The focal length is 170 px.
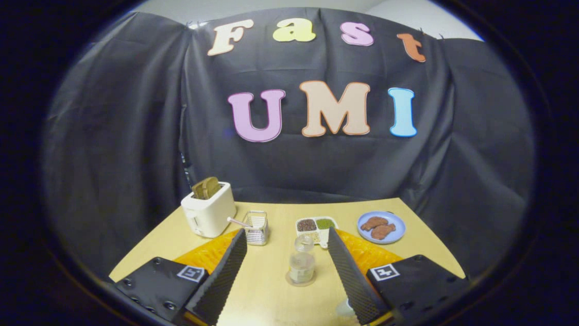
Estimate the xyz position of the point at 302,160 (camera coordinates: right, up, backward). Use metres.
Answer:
(0.066, 0.017, -0.851)

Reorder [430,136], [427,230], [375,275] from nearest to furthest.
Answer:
[375,275] < [427,230] < [430,136]

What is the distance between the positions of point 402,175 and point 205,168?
3.714ft

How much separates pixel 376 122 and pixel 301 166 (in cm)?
47.5

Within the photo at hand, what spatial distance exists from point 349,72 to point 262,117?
0.519 meters

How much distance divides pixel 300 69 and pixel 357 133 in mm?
472

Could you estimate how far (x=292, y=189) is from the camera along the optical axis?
0.901 meters

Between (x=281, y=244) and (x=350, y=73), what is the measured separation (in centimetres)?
92.2

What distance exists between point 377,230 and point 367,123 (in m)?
0.579

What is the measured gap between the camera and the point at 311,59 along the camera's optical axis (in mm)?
704

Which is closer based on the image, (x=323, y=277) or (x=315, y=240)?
(x=323, y=277)

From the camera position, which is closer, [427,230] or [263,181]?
[427,230]

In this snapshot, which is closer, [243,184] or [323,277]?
[323,277]

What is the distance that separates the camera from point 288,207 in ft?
2.409

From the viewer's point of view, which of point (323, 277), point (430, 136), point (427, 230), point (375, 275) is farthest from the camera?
point (430, 136)

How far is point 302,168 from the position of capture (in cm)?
86.4

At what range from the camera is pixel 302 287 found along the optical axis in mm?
327

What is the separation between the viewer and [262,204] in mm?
765

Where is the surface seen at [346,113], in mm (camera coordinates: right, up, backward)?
(277, 280, -762)

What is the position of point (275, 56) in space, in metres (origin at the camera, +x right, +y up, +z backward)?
(-0.077, 0.636, -0.717)

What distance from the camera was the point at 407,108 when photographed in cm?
71.4

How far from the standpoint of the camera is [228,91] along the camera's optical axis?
0.787 m

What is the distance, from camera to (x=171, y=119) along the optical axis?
29.07 inches
